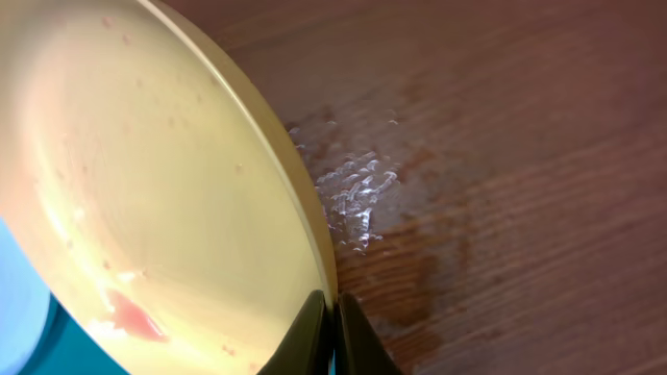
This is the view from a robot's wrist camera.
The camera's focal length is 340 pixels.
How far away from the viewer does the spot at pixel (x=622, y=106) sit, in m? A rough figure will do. 0.28 m.
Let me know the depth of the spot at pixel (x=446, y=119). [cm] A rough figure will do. 30 cm.
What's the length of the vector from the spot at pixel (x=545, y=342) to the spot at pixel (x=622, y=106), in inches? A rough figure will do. 8 in.
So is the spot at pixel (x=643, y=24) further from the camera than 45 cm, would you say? No.
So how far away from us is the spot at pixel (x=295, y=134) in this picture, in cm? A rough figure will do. 31 cm.
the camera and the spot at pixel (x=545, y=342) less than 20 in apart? Yes.
